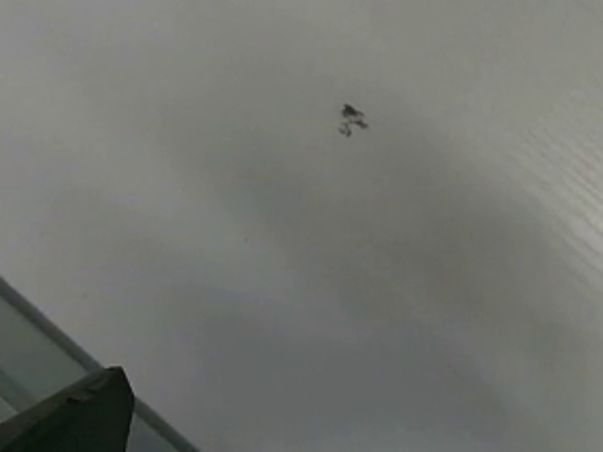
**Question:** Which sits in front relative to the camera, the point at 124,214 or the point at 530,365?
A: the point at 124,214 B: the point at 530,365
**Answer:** B: the point at 530,365

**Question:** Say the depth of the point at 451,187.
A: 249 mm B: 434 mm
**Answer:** A: 249 mm

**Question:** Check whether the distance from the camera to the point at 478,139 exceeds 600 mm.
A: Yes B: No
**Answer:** B: No

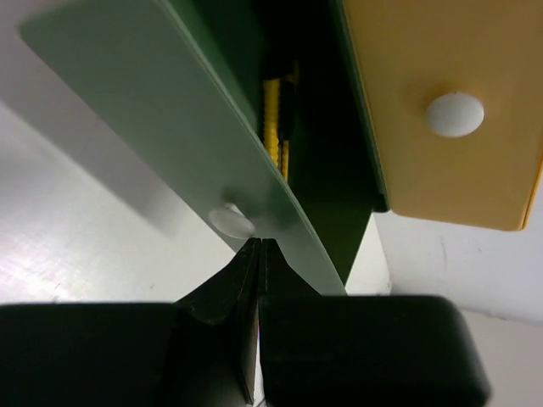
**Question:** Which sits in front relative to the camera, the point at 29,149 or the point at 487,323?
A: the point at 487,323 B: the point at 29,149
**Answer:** B: the point at 29,149

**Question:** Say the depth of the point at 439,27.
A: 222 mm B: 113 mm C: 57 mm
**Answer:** B: 113 mm

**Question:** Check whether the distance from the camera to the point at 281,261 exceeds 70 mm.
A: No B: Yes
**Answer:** B: Yes

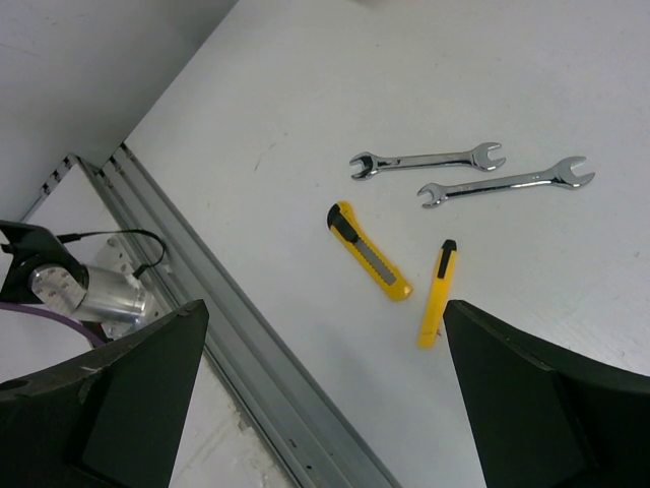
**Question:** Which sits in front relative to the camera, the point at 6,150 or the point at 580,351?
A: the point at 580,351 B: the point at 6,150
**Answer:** A: the point at 580,351

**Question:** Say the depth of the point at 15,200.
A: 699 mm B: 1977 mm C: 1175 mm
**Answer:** A: 699 mm

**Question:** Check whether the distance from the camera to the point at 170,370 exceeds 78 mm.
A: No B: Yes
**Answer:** B: Yes

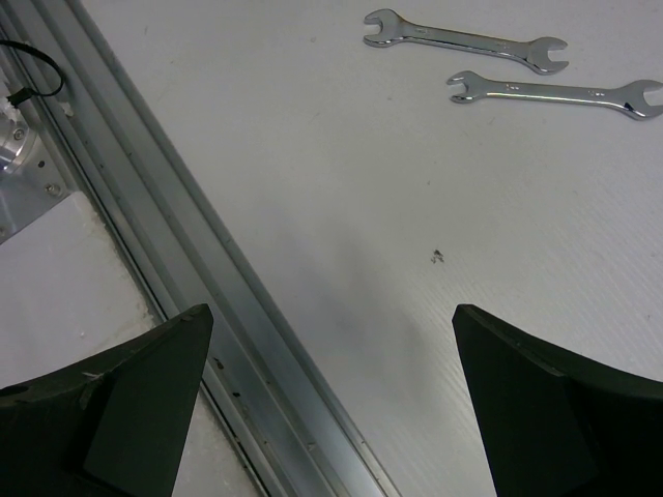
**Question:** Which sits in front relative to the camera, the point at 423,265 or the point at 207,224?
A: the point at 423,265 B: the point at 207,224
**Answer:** A: the point at 423,265

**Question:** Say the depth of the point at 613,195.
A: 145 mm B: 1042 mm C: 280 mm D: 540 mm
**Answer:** C: 280 mm

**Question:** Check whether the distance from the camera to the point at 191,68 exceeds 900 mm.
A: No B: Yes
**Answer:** A: No

